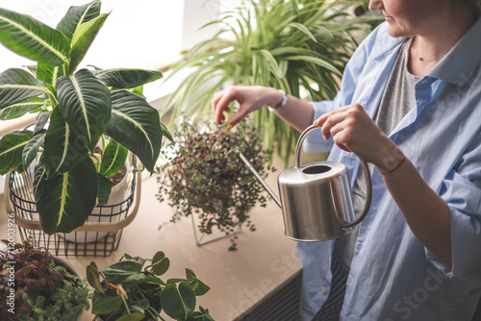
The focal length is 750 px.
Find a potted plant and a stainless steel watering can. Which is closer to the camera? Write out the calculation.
Potted plant: pixel (214, 175), depth: about 144.9 cm
Stainless steel watering can: pixel (316, 197), depth: about 123.5 cm
Compare the depths: 123.5 < 144.9
Closer: stainless steel watering can
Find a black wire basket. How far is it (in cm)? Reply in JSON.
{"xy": [81, 236], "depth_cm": 147.7}
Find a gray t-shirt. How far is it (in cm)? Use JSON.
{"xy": [386, 123], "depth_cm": 147.7}
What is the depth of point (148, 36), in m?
1.84
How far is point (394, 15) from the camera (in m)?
1.33
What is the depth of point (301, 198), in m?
1.24
